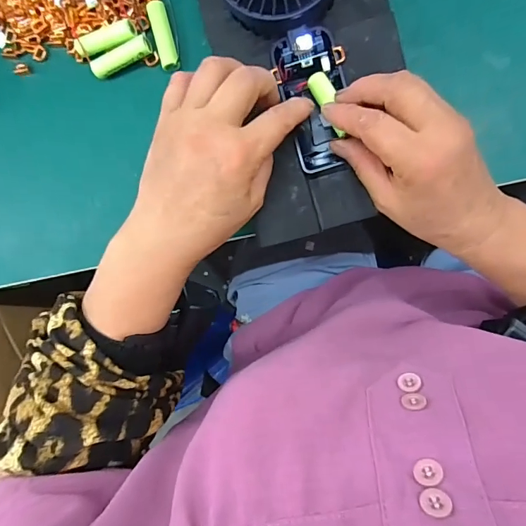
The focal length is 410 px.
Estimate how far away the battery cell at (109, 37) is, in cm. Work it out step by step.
Edges: (75, 51), (134, 25)
Actual span ≈ 5.1 cm
Span in the image = √((134 - 75)² + (51 - 25)²) = 64 px
Distance from the camera = focal length · actual span / span in the image = 410 · 5.1 / 64 = 32.7 cm
